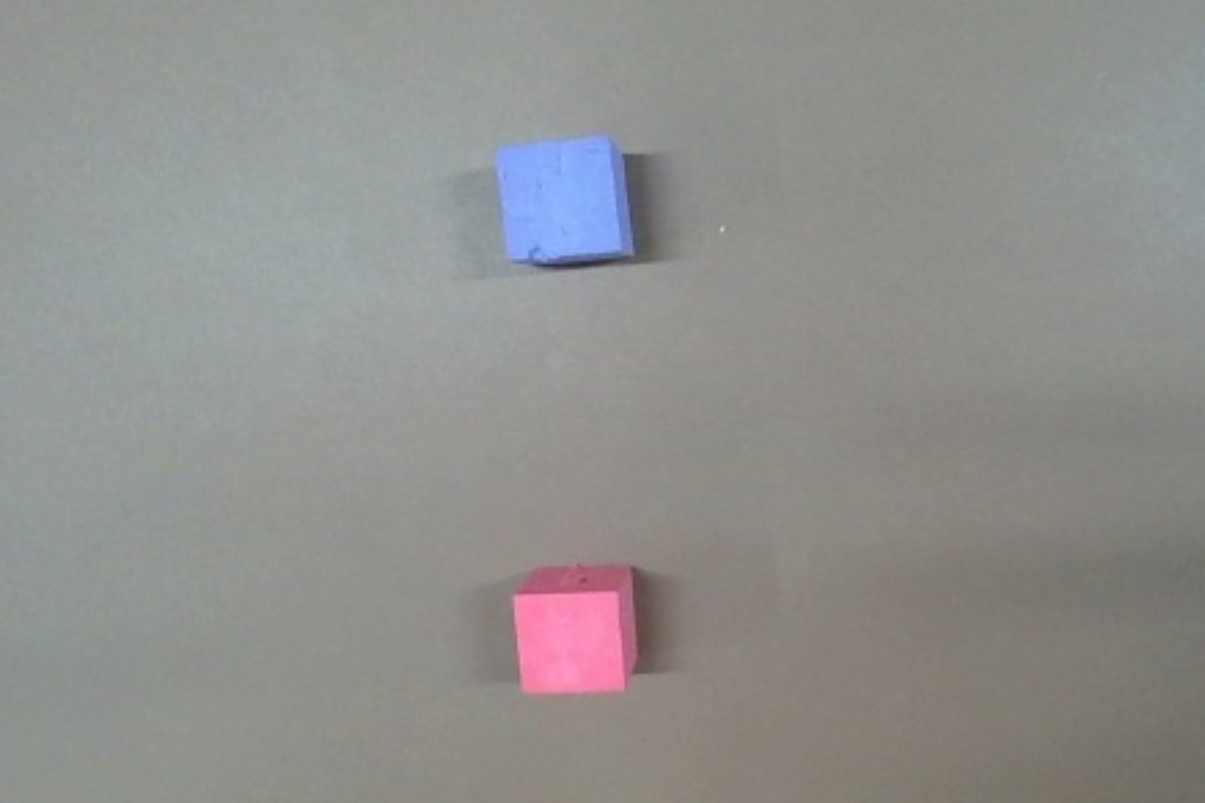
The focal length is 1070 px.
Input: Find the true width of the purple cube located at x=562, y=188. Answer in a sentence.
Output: For the purple cube located at x=562, y=188, the width is 6.4 centimetres.
